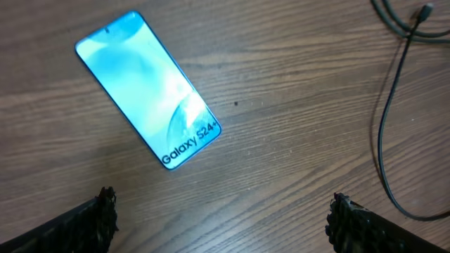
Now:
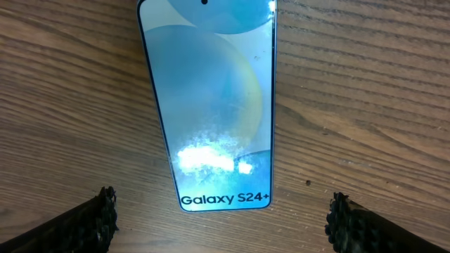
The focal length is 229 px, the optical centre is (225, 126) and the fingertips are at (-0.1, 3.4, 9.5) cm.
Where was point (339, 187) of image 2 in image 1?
[257, 96]
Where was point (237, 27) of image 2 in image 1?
[129, 34]
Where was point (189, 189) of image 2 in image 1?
[162, 149]
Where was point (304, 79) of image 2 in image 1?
[184, 44]
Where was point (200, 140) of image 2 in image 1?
[149, 107]
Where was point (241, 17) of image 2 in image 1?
[128, 28]
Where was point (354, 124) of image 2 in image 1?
[230, 53]
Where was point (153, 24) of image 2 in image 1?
[88, 54]
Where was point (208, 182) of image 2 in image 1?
[171, 136]
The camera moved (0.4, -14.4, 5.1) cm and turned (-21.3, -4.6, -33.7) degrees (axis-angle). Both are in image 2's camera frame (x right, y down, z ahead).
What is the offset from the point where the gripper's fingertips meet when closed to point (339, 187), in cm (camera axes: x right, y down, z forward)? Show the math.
Match in image 1: (257, 96)
Lens distortion: small
Without the rotation = (257, 96) rotated by (21.3, 4.6, 33.7) degrees = (319, 38)
Shift in y = 38 - 187 = -149 px
Pixels from centre = 38 - 126 = -88 px
Depth = (focal length · move down - pixels from centre · move ahead) / shift = (229 · (-14.4) - (-88) · 5.1) / (-149) = (-3297.6 - (-448.8)) / (-149) = -2848.8 / (-149) = 19.1 cm
Right of the camera = (x - centre x) · depth / focal length = (339 - 225) · 19.1 / 229 = 9.5 cm
Down from the camera = (y - centre y) · depth / focal length = (187 - 126) · 19.1 / 229 = 5.1 cm
Offset = (right, down, depth) - fingertips = (9.5, 5.1, 19.1) - (-0.1, 3.4, 9.5) = (9.6, 1.7, 9.6) cm
Between the fingers? no
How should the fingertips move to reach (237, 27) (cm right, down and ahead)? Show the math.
Match in image 1: (129, 34)
Lens distortion: small
Without the rotation = (129, 34) rotated by (21.3, 4.6, 33.7) degrees = (238, -130)
Shift in y = -130 - 27 = -157 px
Pixels from centre = -130 - 126 = -256 px
Depth = (focal length · move down - pixels from centre · move ahead) / shift = (229 · (-14.4) - (-256) · 5.1) / (-157) = (-3297.6 - (-1305.6)) / (-157) = -1992 / (-157) = 12.7 cm
Right of the camera = (x - centre x) · depth / focal length = (237 - 225) · 12.7 / 229 = 0.7 cm
Down from the camera = (y - centre y) · depth / focal length = (27 - 126) · 12.7 / 229 = -5.5 cm
Offset = (right, down, depth) - fingertips = (0.7, -5.5, 12.7) - (-0.1, 3.4, 9.5) = (0.8, -8.9, 3.2) cm
Between the fingers? no
